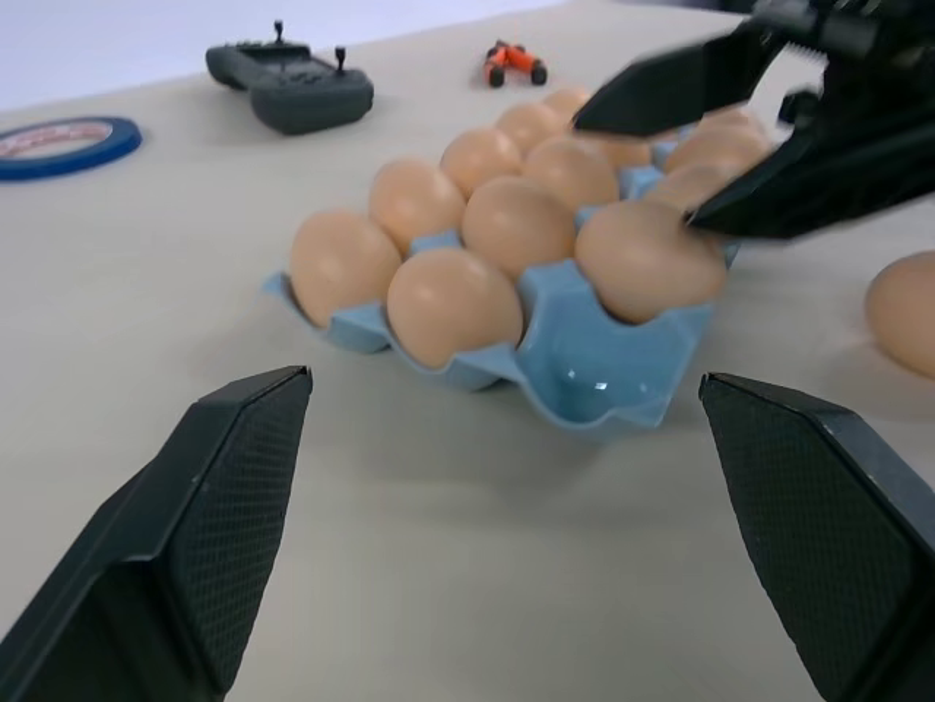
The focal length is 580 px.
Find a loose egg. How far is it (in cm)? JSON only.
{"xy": [902, 312], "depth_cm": 16.8}
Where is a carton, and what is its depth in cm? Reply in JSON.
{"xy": [585, 395], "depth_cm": 16.4}
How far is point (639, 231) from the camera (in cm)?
16.2
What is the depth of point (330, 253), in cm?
17.2
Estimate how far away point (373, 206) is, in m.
0.204
